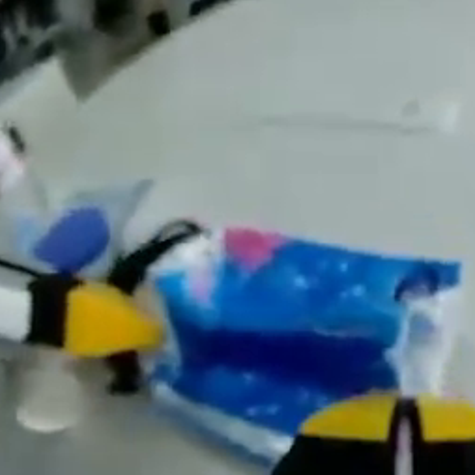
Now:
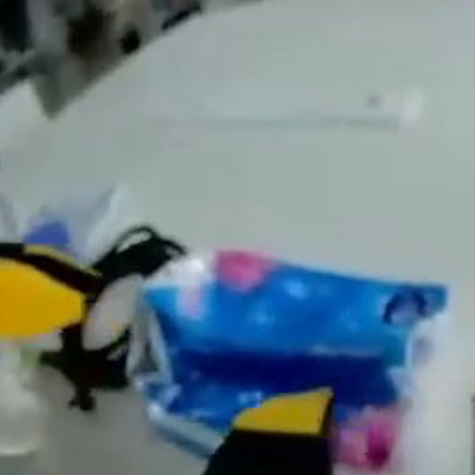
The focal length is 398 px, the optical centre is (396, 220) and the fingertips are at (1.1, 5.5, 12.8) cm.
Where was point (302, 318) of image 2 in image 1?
[310, 297]
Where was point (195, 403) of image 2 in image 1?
[203, 384]
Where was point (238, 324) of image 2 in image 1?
[246, 305]
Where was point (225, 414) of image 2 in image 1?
[228, 396]
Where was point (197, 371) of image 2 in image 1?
[206, 355]
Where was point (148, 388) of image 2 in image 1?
[158, 369]
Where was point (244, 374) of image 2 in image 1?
[249, 361]
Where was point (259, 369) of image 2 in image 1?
[263, 357]
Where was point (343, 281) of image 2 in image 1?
[355, 258]
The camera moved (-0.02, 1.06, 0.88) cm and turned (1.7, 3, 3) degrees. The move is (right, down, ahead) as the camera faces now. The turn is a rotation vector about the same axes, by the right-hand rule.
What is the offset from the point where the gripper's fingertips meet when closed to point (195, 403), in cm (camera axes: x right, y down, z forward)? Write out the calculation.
In image 1: (203, 384)
Lens distortion: too large to triangulate
Depth: about 15.4 cm
Right of the camera: about -9.4 cm
Down from the camera: about 8.5 cm
From the fingertips = (right, down, depth) - fingertips = (-9.4, 8.5, 15.4) - (1.1, 5.5, 12.8) = (-10.5, 3.0, 2.6) cm
Would the fingertips close on that exact spot? no
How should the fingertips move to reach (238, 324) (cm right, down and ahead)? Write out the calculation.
In image 1: (246, 305)
Lens distortion: too large to triangulate
Depth: about 17.4 cm
Right of the camera: about -7.5 cm
Down from the camera: about 4.9 cm
From the fingertips = (right, down, depth) - fingertips = (-7.5, 4.9, 17.4) - (1.1, 5.5, 12.8) = (-8.6, -0.6, 4.6) cm
Would the fingertips close on that exact spot? no
